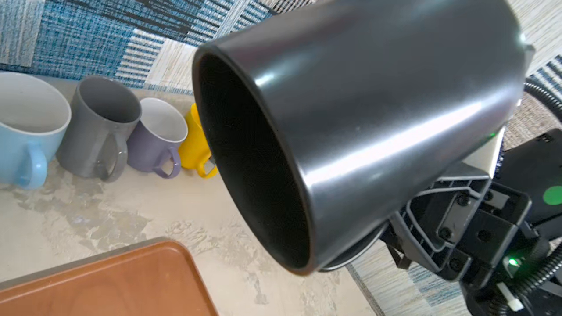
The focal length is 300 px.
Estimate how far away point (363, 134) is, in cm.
8.3
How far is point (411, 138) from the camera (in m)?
0.090
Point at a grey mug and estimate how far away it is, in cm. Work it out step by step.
Location: (105, 103)
Edge pixels: (85, 176), (114, 81)
Size in the image = sqrt((114 - 85)**2 + (176 - 81)**2) = 99 px
Actual size ~ 13.1 cm
Depth = focal length * actual size / size in the image = 300 * 13.1 / 99 = 39.7 cm
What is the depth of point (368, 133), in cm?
8.4
